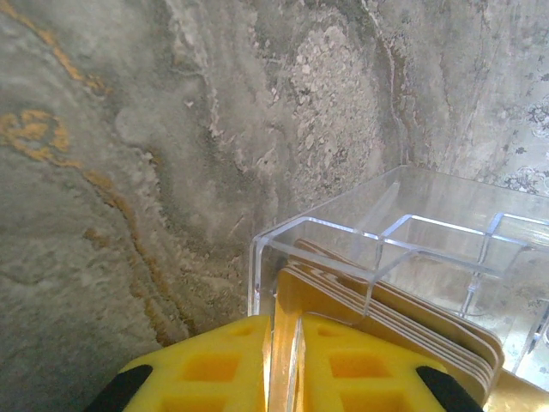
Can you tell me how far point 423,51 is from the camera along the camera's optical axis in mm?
138

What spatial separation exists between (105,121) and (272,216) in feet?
0.163

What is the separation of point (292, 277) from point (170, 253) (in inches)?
1.31

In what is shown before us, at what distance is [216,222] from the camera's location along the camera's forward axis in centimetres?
7.5

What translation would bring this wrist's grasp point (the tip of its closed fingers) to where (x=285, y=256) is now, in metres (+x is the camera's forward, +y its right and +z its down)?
(0.001, 0.001, -0.021)

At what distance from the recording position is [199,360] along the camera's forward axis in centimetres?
6.9

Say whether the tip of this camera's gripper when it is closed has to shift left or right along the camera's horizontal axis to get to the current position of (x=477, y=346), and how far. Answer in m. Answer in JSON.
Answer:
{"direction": "right", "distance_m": 0.039}

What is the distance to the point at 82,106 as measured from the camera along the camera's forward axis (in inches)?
1.87

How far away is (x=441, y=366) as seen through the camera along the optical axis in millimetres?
65

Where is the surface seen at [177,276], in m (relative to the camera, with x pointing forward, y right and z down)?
(0.071, -0.021, 0.015)

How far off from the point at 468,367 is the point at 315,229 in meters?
0.057

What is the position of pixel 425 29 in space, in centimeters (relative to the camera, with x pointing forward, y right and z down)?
(13.3, 5.9, -7.1)

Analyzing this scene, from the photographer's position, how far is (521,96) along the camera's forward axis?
1.423 ft

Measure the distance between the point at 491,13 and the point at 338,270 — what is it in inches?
8.26

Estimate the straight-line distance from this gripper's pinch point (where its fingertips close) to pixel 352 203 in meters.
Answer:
0.057

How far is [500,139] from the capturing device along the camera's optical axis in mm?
400

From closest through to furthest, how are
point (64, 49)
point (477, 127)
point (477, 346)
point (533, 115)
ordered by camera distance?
point (64, 49), point (477, 346), point (477, 127), point (533, 115)

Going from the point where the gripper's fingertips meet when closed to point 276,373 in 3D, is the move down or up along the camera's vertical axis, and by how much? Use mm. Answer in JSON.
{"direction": "down", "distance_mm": 18}

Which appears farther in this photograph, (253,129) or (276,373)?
(276,373)

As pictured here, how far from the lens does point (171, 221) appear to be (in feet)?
0.215

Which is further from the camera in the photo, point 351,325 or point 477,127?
point 477,127

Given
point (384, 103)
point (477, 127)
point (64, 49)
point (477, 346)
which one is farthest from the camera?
point (477, 127)

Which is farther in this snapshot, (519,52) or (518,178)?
(518,178)

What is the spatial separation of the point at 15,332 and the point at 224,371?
3.8cm

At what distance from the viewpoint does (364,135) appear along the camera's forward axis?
0.119 m

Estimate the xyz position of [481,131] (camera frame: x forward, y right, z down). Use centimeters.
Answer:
(29.3, 17.8, -6.6)

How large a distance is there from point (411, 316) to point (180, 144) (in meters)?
0.061
